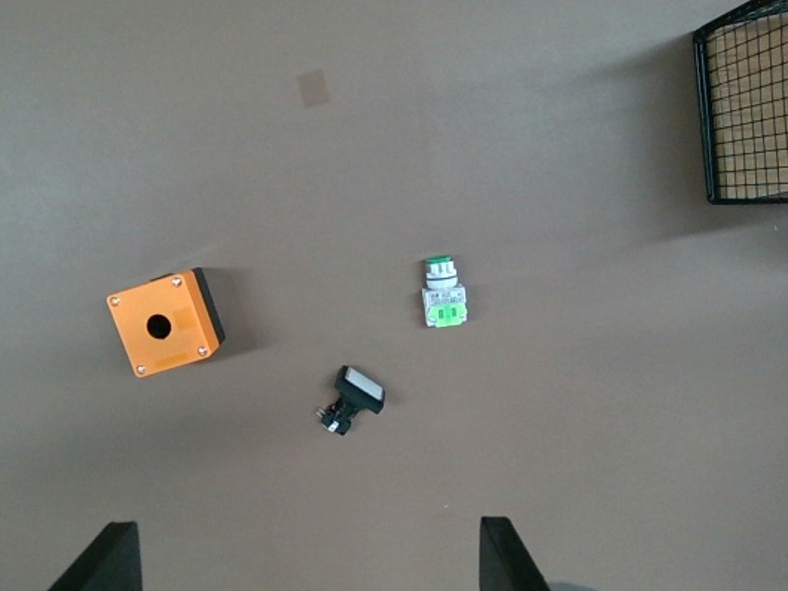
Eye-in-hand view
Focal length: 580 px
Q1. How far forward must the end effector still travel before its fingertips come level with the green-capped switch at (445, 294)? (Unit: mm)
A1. ~369 millimeters

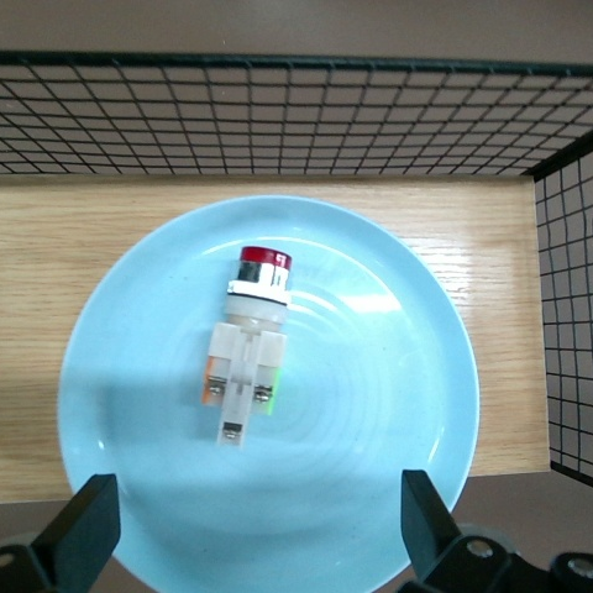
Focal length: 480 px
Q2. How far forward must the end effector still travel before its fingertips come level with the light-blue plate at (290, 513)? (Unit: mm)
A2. ~58 millimeters

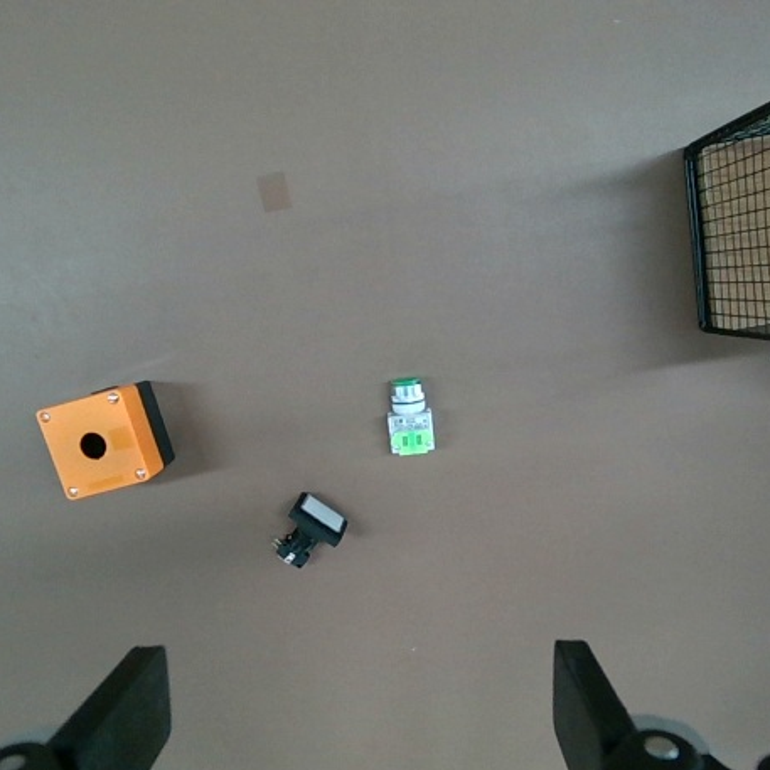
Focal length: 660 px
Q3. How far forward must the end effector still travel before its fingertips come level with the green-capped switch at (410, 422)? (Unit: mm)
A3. ~392 millimeters

